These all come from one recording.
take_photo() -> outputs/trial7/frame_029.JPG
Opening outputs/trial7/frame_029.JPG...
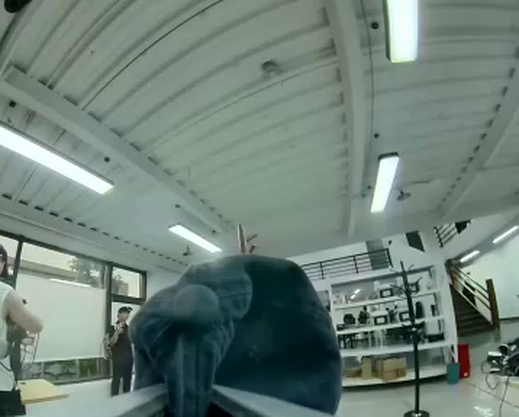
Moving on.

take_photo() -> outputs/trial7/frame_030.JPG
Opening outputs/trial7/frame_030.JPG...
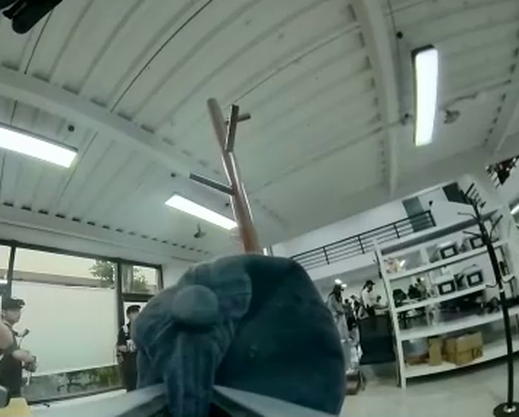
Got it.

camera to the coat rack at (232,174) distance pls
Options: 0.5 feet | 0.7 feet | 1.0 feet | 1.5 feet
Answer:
1.5 feet
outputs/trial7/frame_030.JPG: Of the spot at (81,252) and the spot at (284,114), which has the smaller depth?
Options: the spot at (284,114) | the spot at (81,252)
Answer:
the spot at (284,114)
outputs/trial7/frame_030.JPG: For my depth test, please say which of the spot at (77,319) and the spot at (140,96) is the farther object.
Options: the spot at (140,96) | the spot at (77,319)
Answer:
the spot at (77,319)
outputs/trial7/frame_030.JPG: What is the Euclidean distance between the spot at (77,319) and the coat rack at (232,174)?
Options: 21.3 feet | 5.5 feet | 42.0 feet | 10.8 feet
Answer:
10.8 feet
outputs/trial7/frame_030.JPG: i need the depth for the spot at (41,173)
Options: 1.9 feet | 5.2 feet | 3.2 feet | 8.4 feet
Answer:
5.2 feet
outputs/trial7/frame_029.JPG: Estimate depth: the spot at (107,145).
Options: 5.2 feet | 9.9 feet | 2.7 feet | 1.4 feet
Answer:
5.2 feet
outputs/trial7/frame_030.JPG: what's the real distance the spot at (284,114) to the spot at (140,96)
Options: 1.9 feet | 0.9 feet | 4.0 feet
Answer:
4.0 feet
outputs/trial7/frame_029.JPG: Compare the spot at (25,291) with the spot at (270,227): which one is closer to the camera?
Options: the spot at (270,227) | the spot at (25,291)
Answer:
the spot at (25,291)
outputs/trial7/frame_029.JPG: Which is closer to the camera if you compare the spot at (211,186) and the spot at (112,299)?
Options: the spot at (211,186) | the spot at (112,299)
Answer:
the spot at (211,186)
